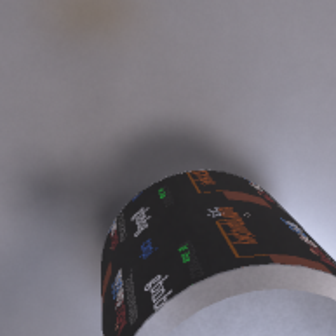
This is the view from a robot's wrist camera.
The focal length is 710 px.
**How far away from the viewer does the spot at pixel <105, 79> sit, in inches? Number only.**
10

**The spot at pixel <5, 199> is how far from the camera, in inches? Number only.**
10

**Compute the depth of the spot at pixel <216, 175> in camera coordinates. (in inches) Number only.**
10

**Which is farther away in this picture, the spot at pixel <175, 23> or the spot at pixel <159, 229>?**
spot at pixel <175, 23>

